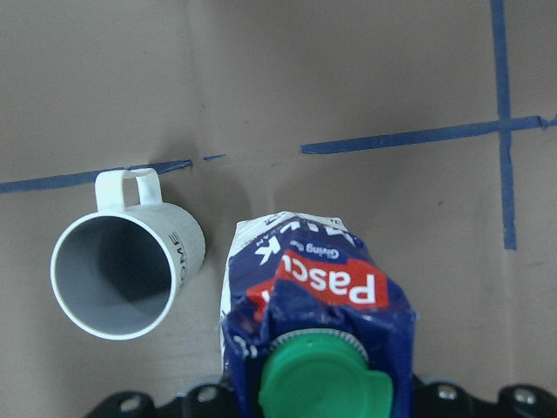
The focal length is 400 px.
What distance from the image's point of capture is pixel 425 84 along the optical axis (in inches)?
13.01

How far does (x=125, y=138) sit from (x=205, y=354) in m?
0.205

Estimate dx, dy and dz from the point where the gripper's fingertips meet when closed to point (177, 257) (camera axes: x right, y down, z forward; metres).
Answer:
(-0.080, -0.026, 0.106)

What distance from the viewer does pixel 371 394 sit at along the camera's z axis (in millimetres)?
109

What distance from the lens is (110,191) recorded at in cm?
26.4

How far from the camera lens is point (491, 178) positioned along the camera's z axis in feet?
1.107

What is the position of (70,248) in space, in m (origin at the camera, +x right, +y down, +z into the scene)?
(-0.141, 0.026, 0.271)

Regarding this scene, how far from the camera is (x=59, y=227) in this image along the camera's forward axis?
1.178ft

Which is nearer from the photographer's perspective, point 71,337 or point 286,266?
point 286,266

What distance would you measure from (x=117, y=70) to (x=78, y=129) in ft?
0.199

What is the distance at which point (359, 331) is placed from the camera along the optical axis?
11.5cm

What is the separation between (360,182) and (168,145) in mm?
167

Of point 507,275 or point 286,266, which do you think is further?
point 507,275

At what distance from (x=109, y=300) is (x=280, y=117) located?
0.197 metres

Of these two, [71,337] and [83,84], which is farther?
[71,337]

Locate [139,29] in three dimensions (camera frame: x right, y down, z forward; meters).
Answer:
(-0.116, -0.149, 0.335)

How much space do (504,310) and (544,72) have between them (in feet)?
0.659

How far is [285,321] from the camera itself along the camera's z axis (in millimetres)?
113

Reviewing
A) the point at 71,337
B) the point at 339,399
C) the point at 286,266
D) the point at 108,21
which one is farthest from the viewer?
the point at 71,337

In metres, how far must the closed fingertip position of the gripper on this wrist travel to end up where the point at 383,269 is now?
0.206

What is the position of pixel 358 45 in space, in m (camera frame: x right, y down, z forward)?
(0.063, -0.133, 0.329)

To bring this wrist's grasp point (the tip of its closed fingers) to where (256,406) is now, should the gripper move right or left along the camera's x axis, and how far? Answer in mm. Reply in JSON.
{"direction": "left", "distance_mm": 18}

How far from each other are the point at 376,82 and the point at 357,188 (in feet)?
0.290

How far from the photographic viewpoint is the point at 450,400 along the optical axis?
0.106m

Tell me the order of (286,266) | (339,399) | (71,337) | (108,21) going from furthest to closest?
1. (71,337)
2. (108,21)
3. (286,266)
4. (339,399)

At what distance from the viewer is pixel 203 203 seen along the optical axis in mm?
351

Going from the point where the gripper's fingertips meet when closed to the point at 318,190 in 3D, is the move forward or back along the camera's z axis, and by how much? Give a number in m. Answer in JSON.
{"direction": "forward", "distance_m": 0.185}
